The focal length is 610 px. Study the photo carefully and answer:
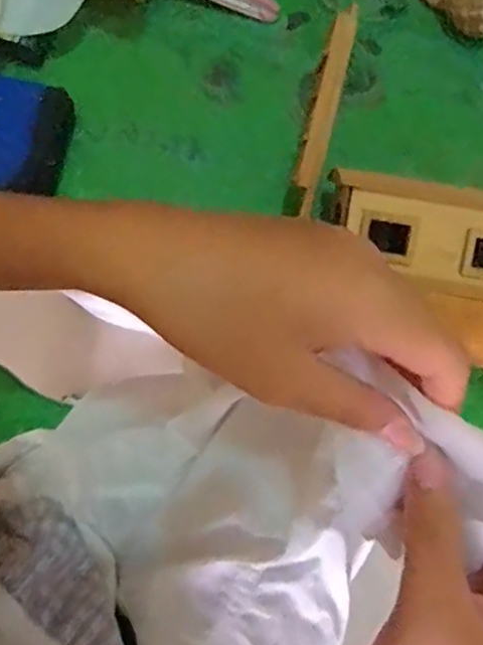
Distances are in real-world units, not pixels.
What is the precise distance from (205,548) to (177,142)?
269 millimetres

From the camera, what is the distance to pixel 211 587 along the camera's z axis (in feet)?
1.43

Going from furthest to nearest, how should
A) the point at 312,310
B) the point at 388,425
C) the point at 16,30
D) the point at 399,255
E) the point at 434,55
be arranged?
the point at 434,55
the point at 16,30
the point at 399,255
the point at 388,425
the point at 312,310

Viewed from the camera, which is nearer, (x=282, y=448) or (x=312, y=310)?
(x=312, y=310)

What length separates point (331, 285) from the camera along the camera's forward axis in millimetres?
197

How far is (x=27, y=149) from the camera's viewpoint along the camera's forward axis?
35.9cm

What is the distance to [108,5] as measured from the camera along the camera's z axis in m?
0.37

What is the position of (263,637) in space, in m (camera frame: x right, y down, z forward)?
(0.013, 0.201, 0.443)

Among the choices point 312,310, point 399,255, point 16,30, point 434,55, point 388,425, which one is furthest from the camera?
point 434,55

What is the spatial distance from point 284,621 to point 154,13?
1.362ft

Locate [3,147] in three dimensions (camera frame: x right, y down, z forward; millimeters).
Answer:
(-147, -108, 355)

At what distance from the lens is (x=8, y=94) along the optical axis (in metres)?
0.35

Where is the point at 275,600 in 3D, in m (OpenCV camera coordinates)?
(0.021, 0.178, 0.441)

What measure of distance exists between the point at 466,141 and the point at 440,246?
12.7 centimetres

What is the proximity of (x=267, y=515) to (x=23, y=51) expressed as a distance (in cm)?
33.7

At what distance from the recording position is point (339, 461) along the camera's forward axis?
249 millimetres

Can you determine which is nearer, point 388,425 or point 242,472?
point 388,425

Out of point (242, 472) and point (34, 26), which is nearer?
point (34, 26)

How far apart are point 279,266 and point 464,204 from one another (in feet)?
0.48

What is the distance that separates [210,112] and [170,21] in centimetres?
7.1

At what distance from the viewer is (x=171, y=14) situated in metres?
0.38

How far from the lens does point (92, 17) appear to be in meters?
0.37

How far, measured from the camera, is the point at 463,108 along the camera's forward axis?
15.59 inches
